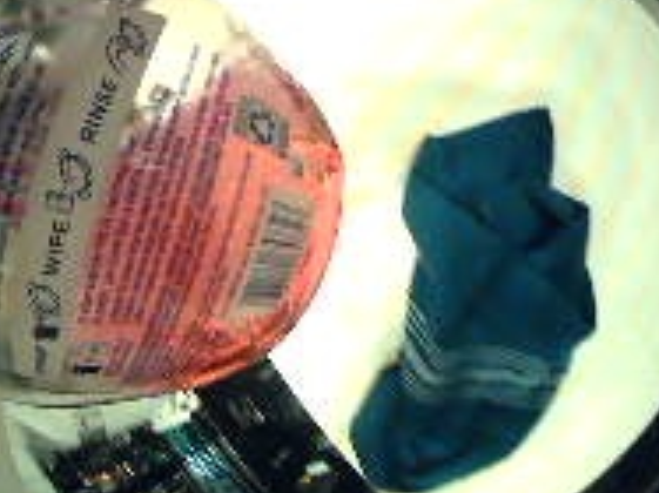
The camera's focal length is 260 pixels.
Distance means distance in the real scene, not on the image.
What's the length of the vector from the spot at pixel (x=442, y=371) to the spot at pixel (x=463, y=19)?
477mm
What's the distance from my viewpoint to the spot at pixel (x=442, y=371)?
257mm
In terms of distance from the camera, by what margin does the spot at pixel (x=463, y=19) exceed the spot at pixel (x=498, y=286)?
58mm
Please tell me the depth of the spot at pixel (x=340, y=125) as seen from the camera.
360mm
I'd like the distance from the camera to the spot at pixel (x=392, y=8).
334mm
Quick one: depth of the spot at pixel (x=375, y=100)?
343mm
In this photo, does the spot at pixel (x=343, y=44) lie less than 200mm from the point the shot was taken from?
No
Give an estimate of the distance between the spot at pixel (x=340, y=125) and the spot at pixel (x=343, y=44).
150mm
